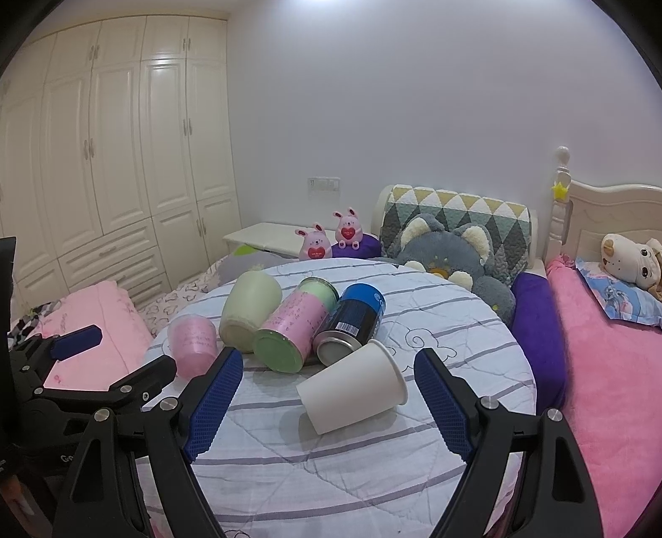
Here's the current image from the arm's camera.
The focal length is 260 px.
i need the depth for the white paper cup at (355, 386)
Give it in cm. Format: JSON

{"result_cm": 19}

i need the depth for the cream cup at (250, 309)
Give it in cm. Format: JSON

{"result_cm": 32}

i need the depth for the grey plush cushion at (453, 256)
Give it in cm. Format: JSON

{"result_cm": 86}

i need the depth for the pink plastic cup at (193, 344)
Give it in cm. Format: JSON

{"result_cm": 26}

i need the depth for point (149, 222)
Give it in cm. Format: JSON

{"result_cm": 150}

